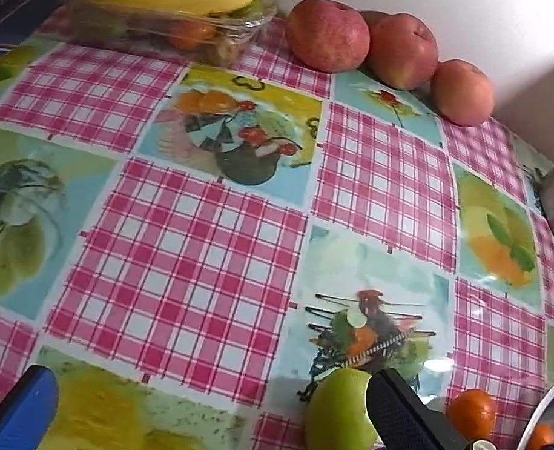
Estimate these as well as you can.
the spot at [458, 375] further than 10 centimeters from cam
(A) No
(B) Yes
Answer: B
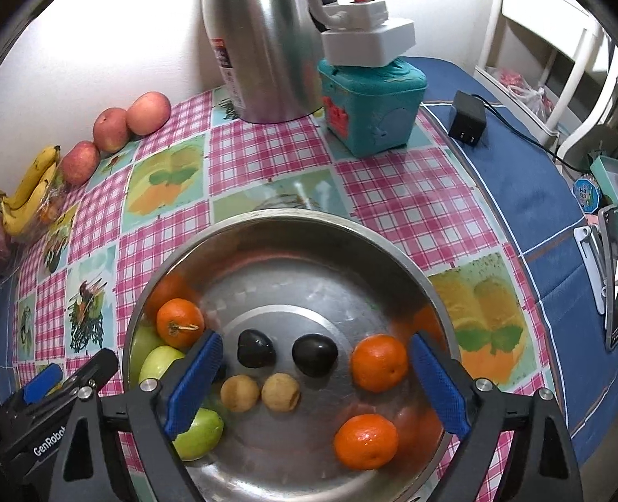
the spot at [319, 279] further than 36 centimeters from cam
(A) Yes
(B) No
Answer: B
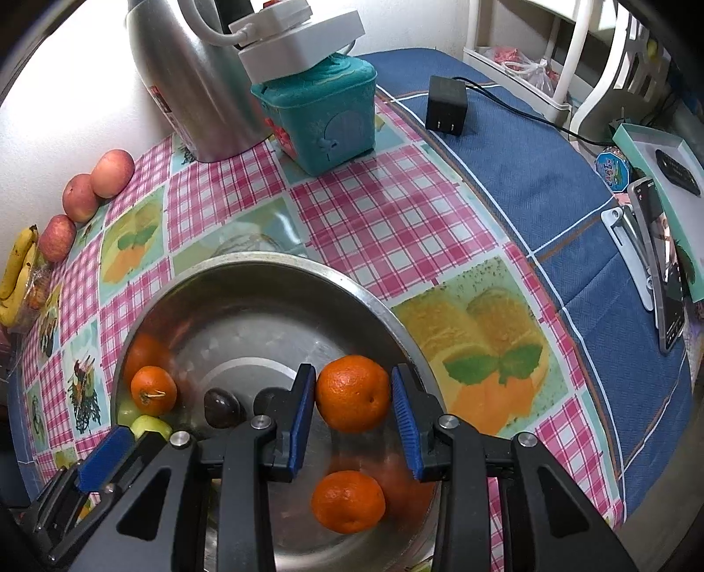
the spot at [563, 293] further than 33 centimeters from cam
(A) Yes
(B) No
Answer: B
